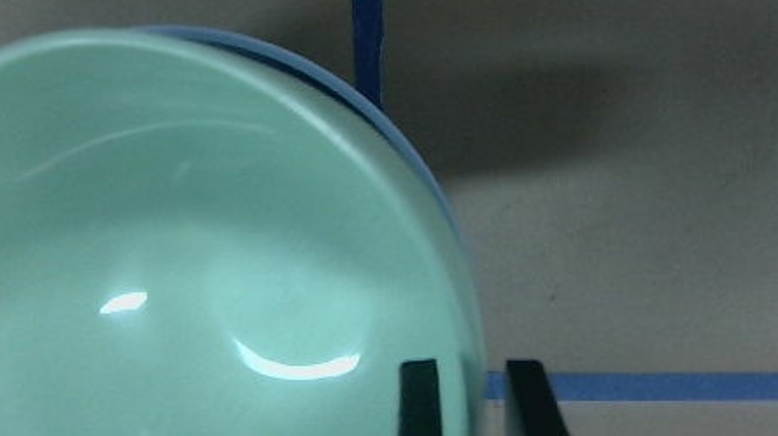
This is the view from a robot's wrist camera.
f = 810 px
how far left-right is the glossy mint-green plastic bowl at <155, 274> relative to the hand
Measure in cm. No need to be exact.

8 left

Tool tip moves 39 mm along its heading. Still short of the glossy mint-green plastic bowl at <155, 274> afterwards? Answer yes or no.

yes

